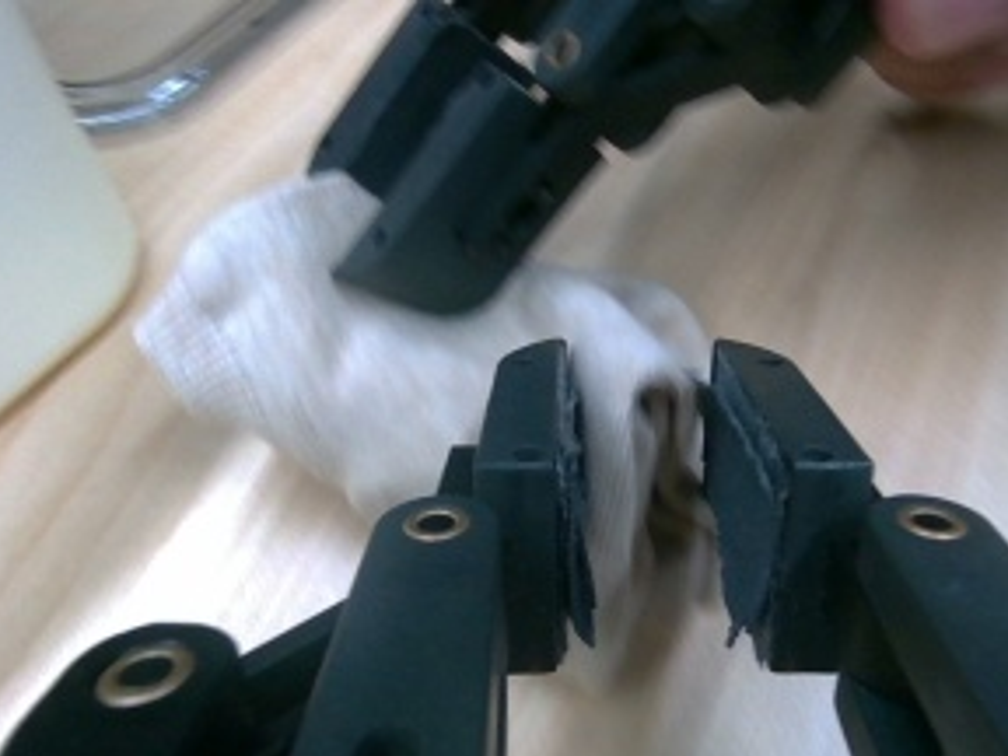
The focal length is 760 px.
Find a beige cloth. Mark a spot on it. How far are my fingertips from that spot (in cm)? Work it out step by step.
Where the fingertips would meet: at (656, 433), depth ≈ 11.2 cm
Beige cloth: at (292, 358), depth ≈ 10.7 cm
Ahead = object depth - fingertip depth = 10.7 - 11.2 = -0.5 cm
Right of the fingertips ≈ -5.2 cm
Down from the fingertips ≈ -1.1 cm
Total distance = sqrt(ahead^2 + right^2 + down^2) = sqrt((-0.5)^2 + (-5.2)^2 + (-1.1)^2) = 5.3 cm
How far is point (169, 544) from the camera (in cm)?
12.9
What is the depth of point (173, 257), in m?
0.163
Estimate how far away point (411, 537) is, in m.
0.066
